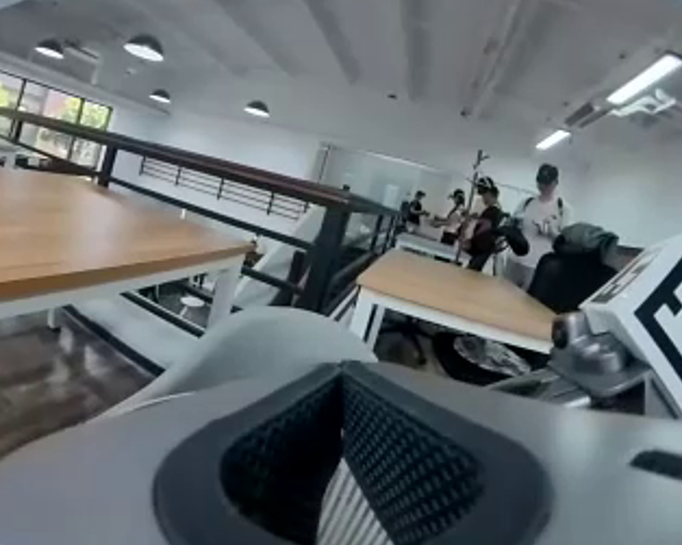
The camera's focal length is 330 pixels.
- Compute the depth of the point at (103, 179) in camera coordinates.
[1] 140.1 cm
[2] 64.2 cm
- [1] 140.1 cm
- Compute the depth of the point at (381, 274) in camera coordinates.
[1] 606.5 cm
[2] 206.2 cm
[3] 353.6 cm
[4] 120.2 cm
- [4] 120.2 cm
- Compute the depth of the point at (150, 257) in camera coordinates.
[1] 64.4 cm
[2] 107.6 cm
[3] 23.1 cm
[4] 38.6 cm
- [1] 64.4 cm
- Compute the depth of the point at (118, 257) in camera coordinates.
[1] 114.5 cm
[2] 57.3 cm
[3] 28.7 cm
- [2] 57.3 cm
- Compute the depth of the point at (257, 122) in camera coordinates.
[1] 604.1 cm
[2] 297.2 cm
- [1] 604.1 cm
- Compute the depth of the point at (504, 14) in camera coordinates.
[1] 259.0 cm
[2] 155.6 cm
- [1] 259.0 cm
